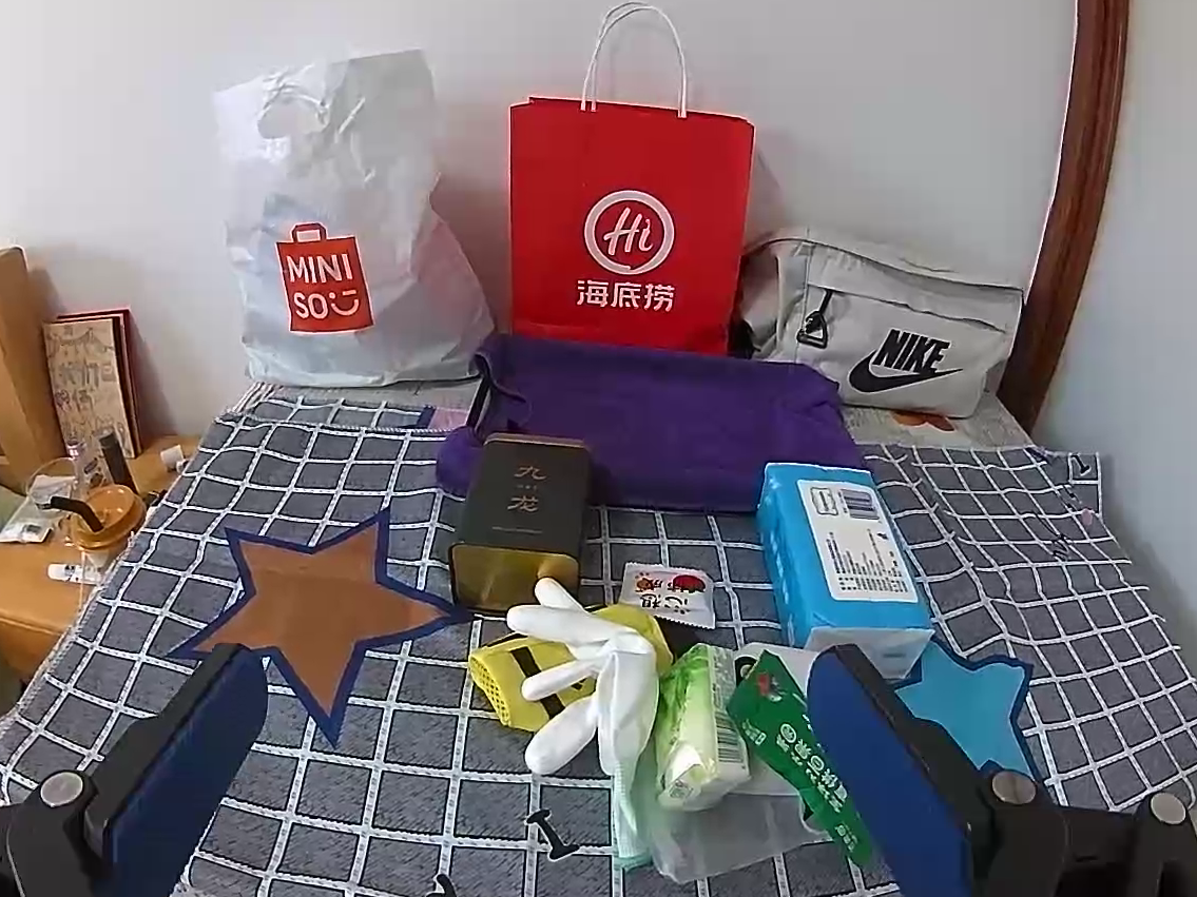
Q1. the pale green tissue pack seen at <697, 734> vs the brown star, which is further away
Options: the brown star | the pale green tissue pack
A1. the brown star

Q2. the grey Nike pouch vs the yellow holder, which is further away
Options: the grey Nike pouch | the yellow holder
A2. the grey Nike pouch

Q3. the checked cloth vs the dark tin, which is further away
Options: the dark tin | the checked cloth
A3. the dark tin

Q4. the white glove vs the Miniso bag seen at <340, 239>, which is further away
Options: the Miniso bag | the white glove
A4. the Miniso bag

Q5. the folded purple towel vs the green packet, which is further away
Options: the green packet | the folded purple towel
A5. the folded purple towel

Q6. the blue tissue pack seen at <838, 564> vs the red paper bag seen at <630, 228>, which is further away
Options: the blue tissue pack | the red paper bag
A6. the red paper bag

Q7. Please work out how wide the dark tin is.
Options: 0.15 m | 0.08 m
A7. 0.08 m

